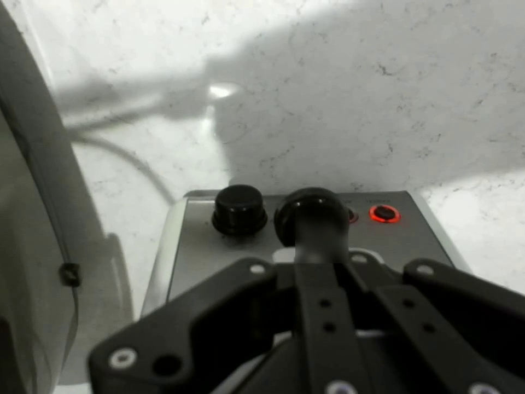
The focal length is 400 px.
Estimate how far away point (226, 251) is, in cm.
20.1
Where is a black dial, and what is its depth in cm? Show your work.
Location: (240, 210)
Endpoints: (213, 210), (265, 210)
Size in pixels = 265 - 213 = 52 px
Actual size ≈ 2.7 cm
Depth = focal length × actual size / size in pixels = 400 × 2.7 / 52 = 20.8 cm
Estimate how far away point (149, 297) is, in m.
0.18
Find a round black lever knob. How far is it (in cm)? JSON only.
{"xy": [290, 215], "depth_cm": 17.4}
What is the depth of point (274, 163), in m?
0.25
